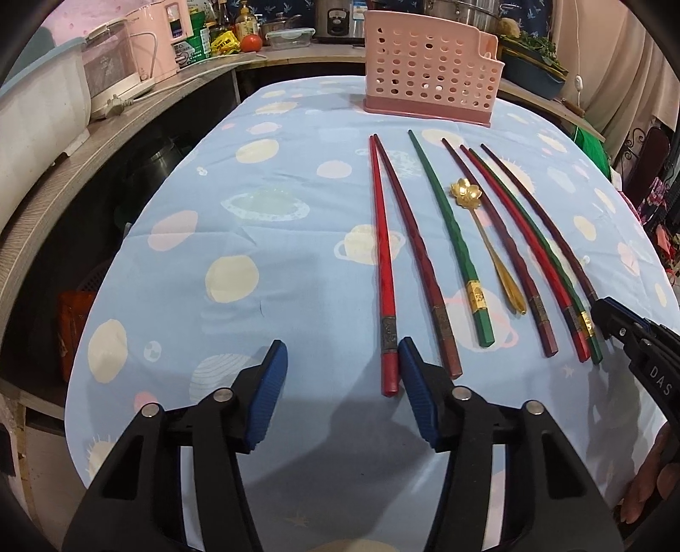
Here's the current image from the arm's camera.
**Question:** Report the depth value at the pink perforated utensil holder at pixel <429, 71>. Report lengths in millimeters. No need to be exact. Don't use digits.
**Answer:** two hundred thirty-seven millimetres

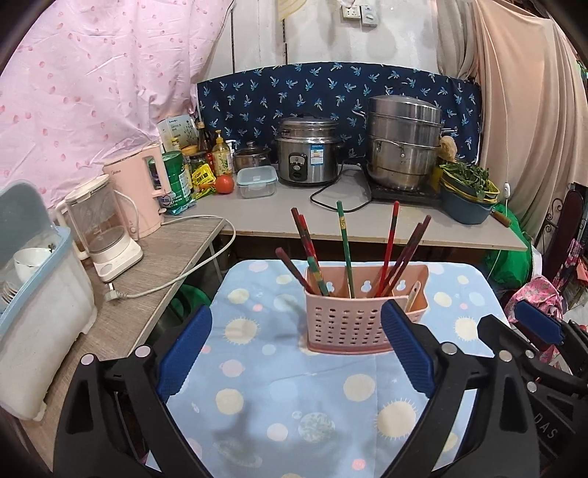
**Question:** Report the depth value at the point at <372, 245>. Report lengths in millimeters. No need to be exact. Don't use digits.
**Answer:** six hundred eleven millimetres

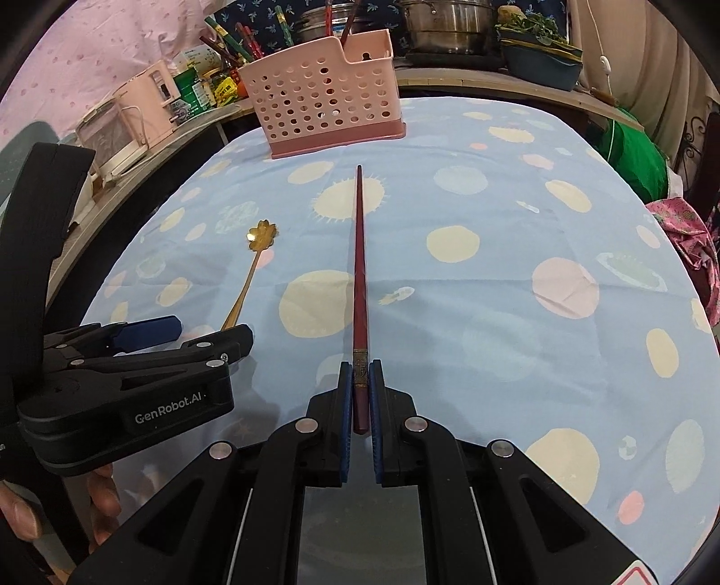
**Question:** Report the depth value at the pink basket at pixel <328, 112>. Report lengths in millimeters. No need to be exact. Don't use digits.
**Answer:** two hundred seventy-eight millimetres

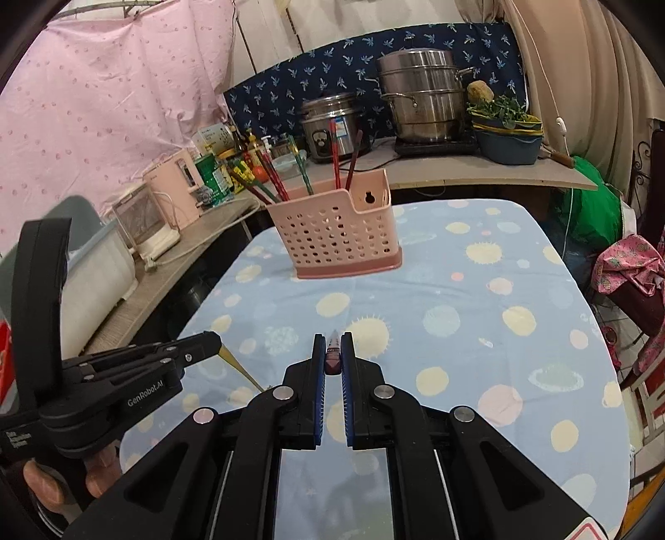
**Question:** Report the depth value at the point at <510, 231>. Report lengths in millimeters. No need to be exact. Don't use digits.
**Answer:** three hundred ninety-one millimetres

